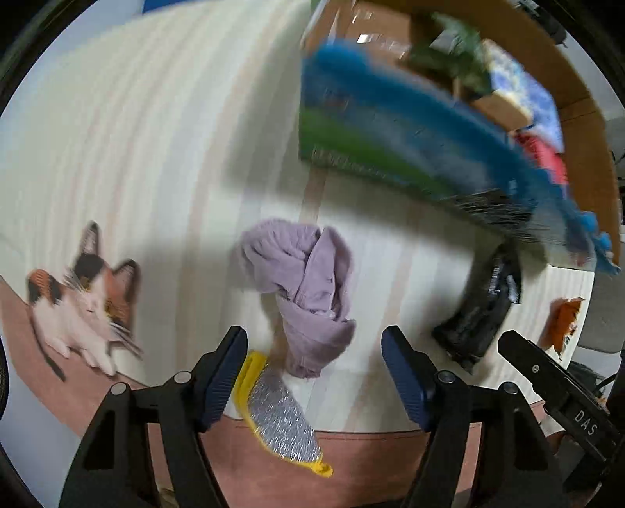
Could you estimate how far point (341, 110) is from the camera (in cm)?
8.0

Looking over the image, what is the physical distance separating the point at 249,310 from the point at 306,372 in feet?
0.211

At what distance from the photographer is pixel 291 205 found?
6.72 inches

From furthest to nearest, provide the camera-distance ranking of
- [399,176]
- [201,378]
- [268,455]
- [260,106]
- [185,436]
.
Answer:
[268,455], [260,106], [399,176], [201,378], [185,436]

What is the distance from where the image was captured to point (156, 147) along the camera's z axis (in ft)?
0.513

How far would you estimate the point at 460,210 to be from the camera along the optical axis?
6.65 inches

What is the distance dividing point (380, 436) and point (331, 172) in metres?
0.258

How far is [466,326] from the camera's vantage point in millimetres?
170

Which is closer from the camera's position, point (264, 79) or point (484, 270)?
point (264, 79)

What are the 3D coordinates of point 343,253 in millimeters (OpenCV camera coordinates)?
(20, -7, 162)

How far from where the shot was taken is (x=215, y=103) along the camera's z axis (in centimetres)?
15.7

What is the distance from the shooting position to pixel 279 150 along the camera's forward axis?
16.6 centimetres

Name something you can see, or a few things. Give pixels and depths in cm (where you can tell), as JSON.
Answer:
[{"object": "pale striped mat", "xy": [116, 156]}, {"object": "crumpled lilac cloth", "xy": [309, 297], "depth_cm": 14.7}, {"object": "cat-shaped cushion", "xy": [82, 301]}]

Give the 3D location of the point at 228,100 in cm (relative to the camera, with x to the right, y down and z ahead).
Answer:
(-7.2, -13.7, 15.8)

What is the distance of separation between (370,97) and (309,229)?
4.11 inches

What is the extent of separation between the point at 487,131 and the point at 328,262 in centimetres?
11.8

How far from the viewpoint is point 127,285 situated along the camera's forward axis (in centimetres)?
16.6

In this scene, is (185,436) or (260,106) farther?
(260,106)
